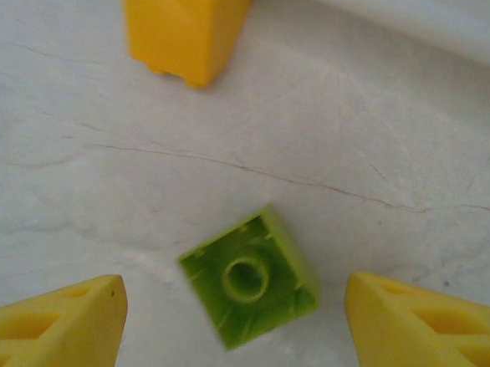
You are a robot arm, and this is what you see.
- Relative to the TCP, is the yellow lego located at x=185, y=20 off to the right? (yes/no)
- no
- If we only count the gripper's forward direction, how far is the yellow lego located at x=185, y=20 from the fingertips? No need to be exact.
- 4cm more.
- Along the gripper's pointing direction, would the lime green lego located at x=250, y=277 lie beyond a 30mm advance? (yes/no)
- no
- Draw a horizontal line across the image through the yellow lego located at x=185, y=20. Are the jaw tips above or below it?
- In the image, the jaw tips are below the yellow lego located at x=185, y=20.
